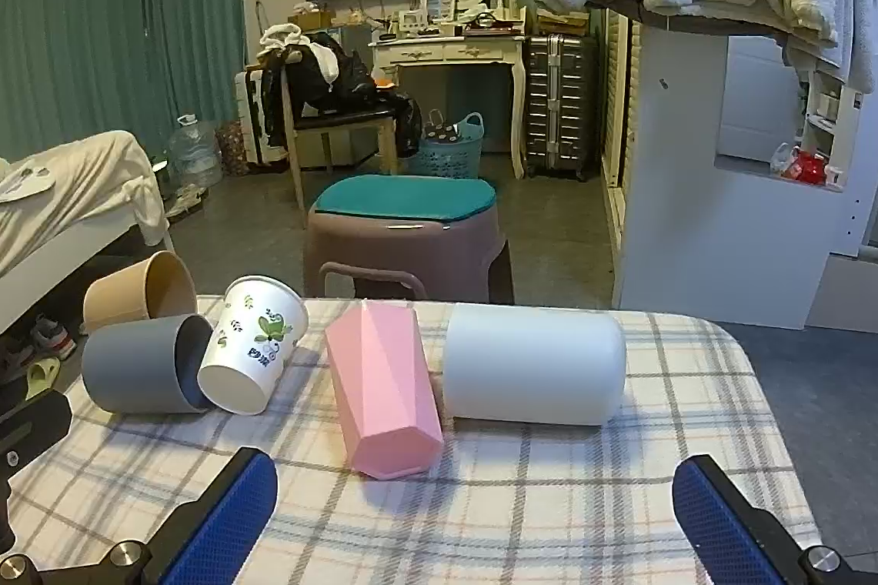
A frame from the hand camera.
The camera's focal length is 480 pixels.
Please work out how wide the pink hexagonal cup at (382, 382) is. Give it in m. 0.056 m.
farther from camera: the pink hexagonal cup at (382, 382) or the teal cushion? The teal cushion.
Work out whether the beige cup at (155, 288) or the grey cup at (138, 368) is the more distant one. The beige cup.
